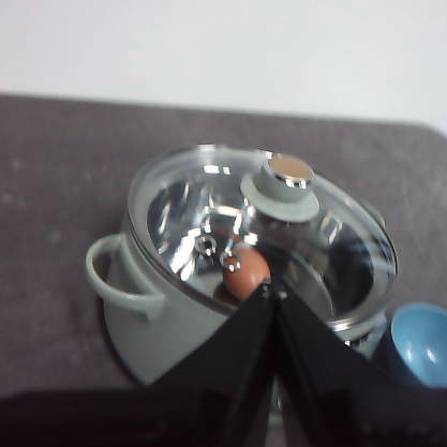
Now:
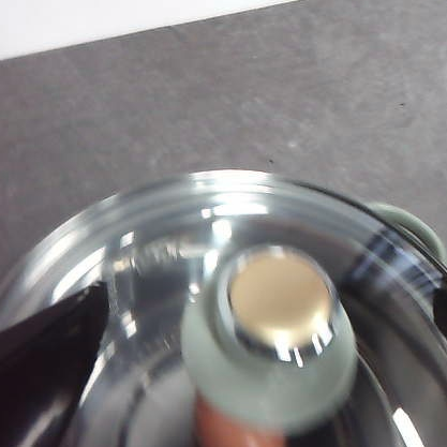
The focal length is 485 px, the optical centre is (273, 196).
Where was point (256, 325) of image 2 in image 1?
[280, 173]
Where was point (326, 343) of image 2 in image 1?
[304, 193]
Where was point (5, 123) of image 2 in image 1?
[130, 134]
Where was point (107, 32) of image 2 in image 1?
[203, 103]
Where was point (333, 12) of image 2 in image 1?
[362, 130]
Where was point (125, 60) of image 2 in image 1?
[211, 121]
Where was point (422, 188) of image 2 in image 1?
[397, 239]
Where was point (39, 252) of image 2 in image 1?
[171, 155]
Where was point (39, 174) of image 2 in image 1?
[145, 163]
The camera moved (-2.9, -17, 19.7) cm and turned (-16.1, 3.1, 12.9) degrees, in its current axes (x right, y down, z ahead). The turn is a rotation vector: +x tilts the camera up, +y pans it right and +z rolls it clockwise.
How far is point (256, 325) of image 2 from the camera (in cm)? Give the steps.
Match in image 1: (280, 173)
Lens distortion: small
Without the rotation = (280, 173) rotated by (16.1, -3.1, -12.9) degrees = (232, 34)
Disparity in y = 34 - 325 = -291 px
Pixels from centre = 34 - 196 = -162 px
Depth = (focal length * move down - pixels from centre * move ahead) / disparity = (485 * (-17) - (-162) * 19.7) / (-291) = (-8245 - (-3191.4)) / (-291) = -5053.6 / (-291) = 17.4 cm
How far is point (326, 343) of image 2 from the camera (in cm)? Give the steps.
Match in image 1: (304, 193)
Lens distortion: small
Without the rotation = (304, 193) rotated by (16.1, -3.1, -12.9) degrees = (261, 50)
Disparity in y = 50 - 343 = -293 px
Pixels from centre = 50 - 196 = -146 px
Depth = (focal length * move down - pixels from centre * move ahead) / disparity = (485 * (-17) - (-146) * 19.7) / (-293) = (-8245 - (-2876.2)) / (-293) = -5368.8 / (-293) = 18.3 cm
